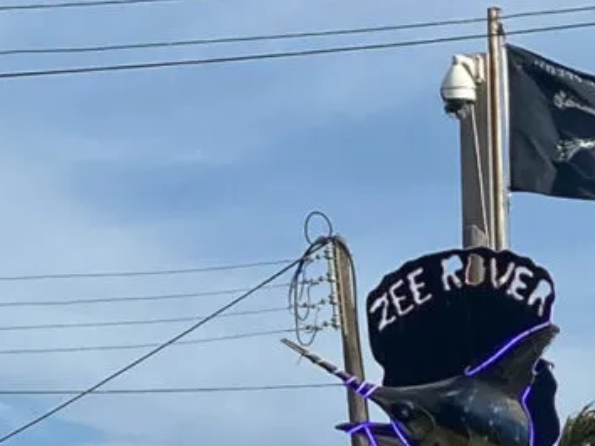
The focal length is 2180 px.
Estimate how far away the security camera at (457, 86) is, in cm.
1391.4
